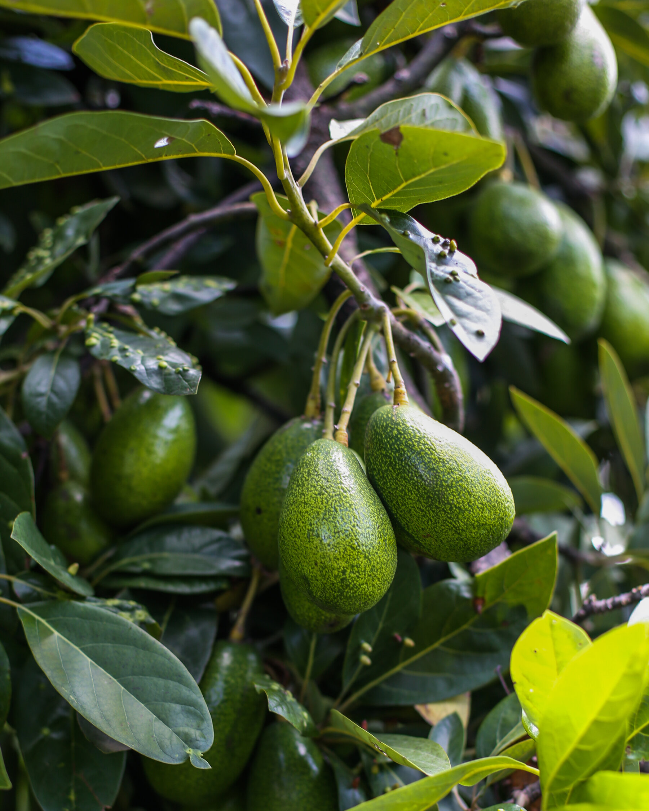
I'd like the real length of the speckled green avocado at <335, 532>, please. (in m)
roughly 0.093 m
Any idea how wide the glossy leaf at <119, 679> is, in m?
roughly 0.060 m
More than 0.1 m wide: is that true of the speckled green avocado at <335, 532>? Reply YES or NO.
NO
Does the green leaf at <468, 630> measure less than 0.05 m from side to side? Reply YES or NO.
NO
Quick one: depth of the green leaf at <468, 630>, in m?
roughly 0.579 m
